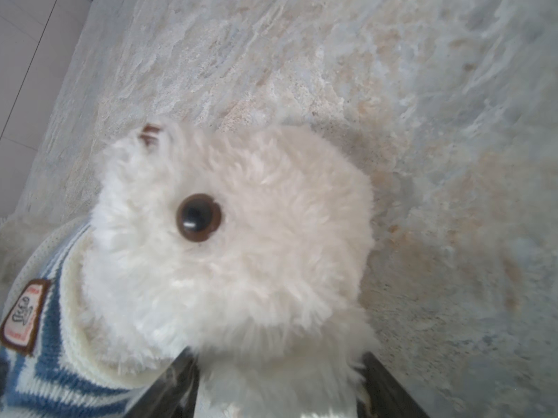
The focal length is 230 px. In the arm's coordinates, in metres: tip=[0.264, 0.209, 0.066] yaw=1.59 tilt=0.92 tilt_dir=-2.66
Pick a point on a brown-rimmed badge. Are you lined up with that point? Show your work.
Brown-rimmed badge: at (19, 328)
Going straight down, the gripper lands at: (313, 343)
Gap right in the image ≈ -0.123 m
Gap up in the image ≈ 0.009 m
Image right, in the arm's axes = (cos(yaw), sin(yaw)) = (cos(1.59), sin(1.59)) = (-0.019, 1.000)
Image up, in the arm's axes = (-sin(yaw), cos(yaw)) = (-1.000, -0.019)
Move = gap right × image right + gap up × image up = -0.123 × (-0.019, 1.000) + 0.009 × (-1.000, -0.019) = (-0.007, -0.123) m
Target = tip + move = (0.264, 0.209) + (-0.007, -0.123) = (0.257, 0.086) m
Length of the move = √((-0.007)² + (-0.123)²) = 0.123 m
Lined up (within 0.02 m)? 0.123 ≥ 0.02, so no
